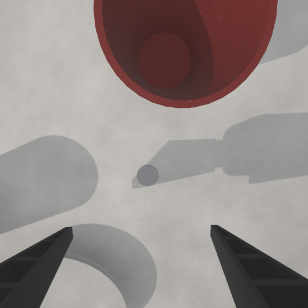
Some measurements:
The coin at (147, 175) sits 179 millimetres from the camera.
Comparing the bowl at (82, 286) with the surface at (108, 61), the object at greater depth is the bowl at (82, 286).
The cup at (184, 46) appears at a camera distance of 151 millimetres.
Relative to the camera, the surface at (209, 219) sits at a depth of 195 millimetres.
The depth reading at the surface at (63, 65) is 155 millimetres.
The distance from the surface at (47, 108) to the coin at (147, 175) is 102 millimetres.
